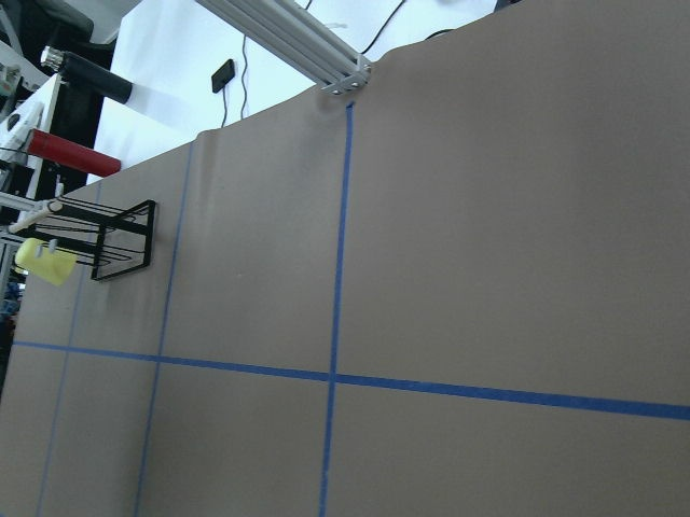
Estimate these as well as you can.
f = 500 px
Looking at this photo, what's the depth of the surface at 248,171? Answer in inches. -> Depth: 30.8 inches.
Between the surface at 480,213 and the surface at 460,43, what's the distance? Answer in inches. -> Best guess: 8.1 inches.
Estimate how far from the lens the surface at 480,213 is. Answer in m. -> That's 0.494 metres.
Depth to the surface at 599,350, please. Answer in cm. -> About 39.5 centimetres from the camera.
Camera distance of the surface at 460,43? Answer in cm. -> 55.8 centimetres.
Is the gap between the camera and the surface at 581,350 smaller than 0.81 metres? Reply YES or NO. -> YES.
